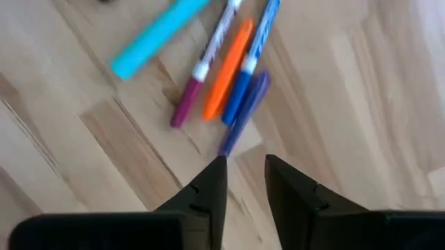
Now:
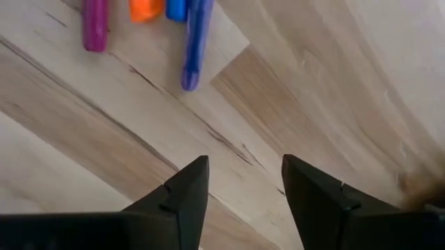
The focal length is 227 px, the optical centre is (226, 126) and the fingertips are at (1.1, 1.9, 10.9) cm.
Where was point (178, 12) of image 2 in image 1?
[229, 120]
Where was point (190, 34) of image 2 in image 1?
[231, 132]
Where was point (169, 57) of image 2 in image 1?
[213, 139]
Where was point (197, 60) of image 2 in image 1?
[230, 146]
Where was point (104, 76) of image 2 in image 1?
[171, 140]
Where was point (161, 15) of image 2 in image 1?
[217, 118]
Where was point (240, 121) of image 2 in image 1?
[244, 184]
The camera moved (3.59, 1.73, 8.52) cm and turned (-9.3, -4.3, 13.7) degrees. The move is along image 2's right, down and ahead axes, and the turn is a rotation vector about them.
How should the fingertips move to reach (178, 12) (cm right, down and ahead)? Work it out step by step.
Same point in image 1: (229, 120)
Lens distortion: small
With the camera's turn undone = (229, 120) rotated by (9.3, 4.3, -13.7) degrees = (240, 80)
Disparity in y = 80 − 12 = 68 px
Pixels from centre = 80 − 126 = -46 px
Depth = (focal length × move down − pixels from centre × move ahead) / disparity = (227 × 1.73 − (-46) × 8.52) / 68 = (392.71 − (-391.92)) / 68 = 784.63 / 68 = 11.5 cm
Right of the camera = (x − centre x) × depth / focal length = (178 − 226) × 11.5 / 227 = -2.4 cm
Down from the camera = (y − centre y) × depth / focal length = (12 − 126) × 11.5 / 227 = -5.8 cm
From the fingertips = (right, down, depth) − fingertips = (-2.4, -5.8, 11.5) − (1.1, 1.9, 10.9) = (-3.5, -7.7, 0.6) cm
Between the fingers? no
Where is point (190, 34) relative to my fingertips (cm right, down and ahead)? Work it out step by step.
Same point in image 1: (231, 132)
Lens distortion: small
With the camera's turn undone = (231, 132) rotated by (9.3, 4.3, -13.7) degrees = (245, 92)
Disparity in y = 92 − 34 = 58 px
Pixels from centre = 92 − 126 = -34 px
Depth = (focal length × move down − pixels from centre × move ahead) / disparity = (227 × 1.73 − (-34) × 8.52) / 58 = (392.71 − (-289.68)) / 58 = 682.39 / 58 = 11.8 cm
Right of the camera = (x − centre x) × depth / focal length = (190 − 226) × 11.8 / 227 = -1.9 cm
Down from the camera = (y − centre y) × depth / focal length = (34 − 126) × 11.8 / 227 = -4.8 cm
From the fingertips = (right, down, depth) − fingertips = (-1.9, -4.8, 11.8) − (1.1, 1.9, 10.9) = (-3.0, -6.7, 0.9) cm
Between the fingers? no
